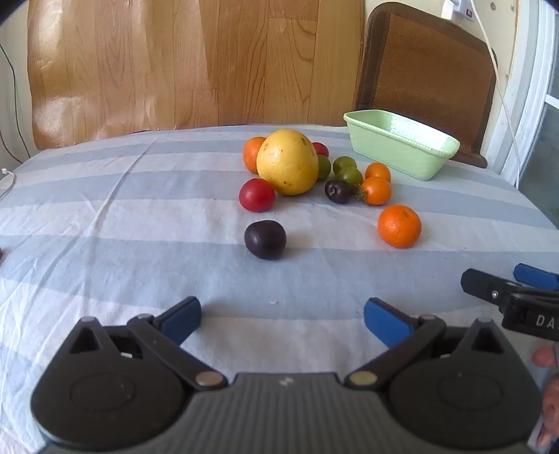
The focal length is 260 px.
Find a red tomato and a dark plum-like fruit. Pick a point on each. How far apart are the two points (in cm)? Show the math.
Red tomato: at (257, 196), depth: about 21.3 cm
Dark plum-like fruit: at (265, 237), depth: about 17.2 cm
Difference across the image: about 3.6 cm
Depth difference = 21.3 - 17.2 = 4.1 cm
Distance = sqrt(difference across the image^2 + depth difference^2) = sqrt(3.6^2 + 4.1^2) = 5.5 cm
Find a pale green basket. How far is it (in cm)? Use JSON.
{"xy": [408, 145], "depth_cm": 29.4}
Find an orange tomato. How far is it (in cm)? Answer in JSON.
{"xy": [253, 142], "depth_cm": 26.4}
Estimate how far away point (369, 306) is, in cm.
13.2
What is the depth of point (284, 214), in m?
0.227
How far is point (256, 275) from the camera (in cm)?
17.2
